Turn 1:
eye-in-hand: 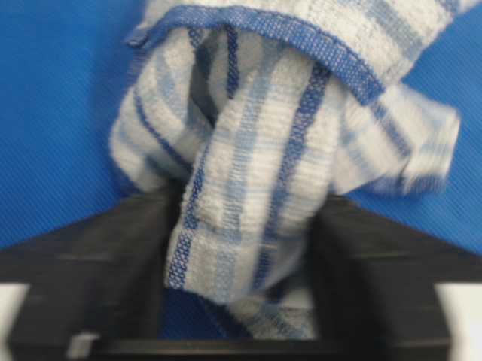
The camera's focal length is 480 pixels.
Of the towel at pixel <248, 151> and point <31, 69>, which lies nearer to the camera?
towel at pixel <248, 151>
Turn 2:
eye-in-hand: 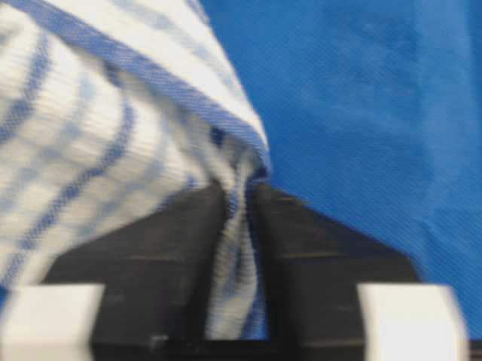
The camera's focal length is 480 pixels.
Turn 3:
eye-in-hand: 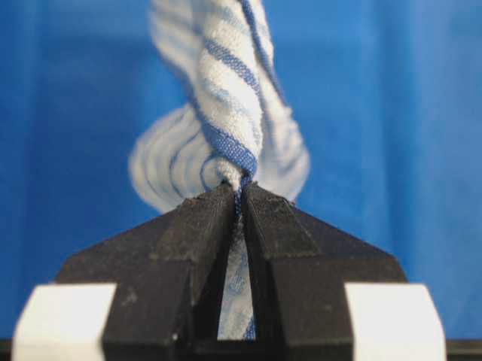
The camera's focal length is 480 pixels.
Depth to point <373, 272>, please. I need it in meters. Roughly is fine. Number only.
0.09
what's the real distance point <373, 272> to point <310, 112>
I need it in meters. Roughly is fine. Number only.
0.33
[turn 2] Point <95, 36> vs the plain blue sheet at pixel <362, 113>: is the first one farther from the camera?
no
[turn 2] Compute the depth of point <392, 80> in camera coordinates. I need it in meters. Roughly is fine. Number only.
0.18
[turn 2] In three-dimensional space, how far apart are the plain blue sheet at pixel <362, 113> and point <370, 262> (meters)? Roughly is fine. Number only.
0.10
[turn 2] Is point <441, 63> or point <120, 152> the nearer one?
point <120, 152>
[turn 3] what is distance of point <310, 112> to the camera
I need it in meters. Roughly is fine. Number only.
0.40
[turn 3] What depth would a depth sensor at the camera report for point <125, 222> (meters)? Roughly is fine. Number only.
0.38
